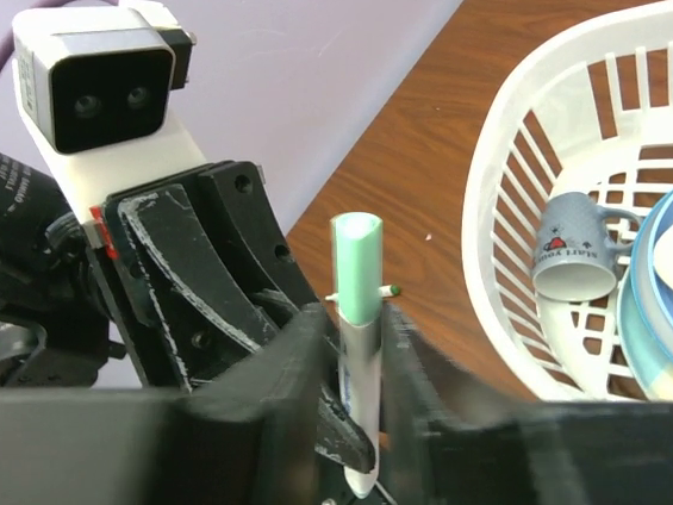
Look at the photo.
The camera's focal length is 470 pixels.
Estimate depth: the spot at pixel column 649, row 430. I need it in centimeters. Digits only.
3.1
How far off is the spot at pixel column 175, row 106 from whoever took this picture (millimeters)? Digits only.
590
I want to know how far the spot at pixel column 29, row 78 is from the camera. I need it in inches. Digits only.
5.9
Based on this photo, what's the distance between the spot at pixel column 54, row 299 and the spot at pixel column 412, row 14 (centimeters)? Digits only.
67.6
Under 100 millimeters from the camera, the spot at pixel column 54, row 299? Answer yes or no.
No.
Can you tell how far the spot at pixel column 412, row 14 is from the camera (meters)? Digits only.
0.726
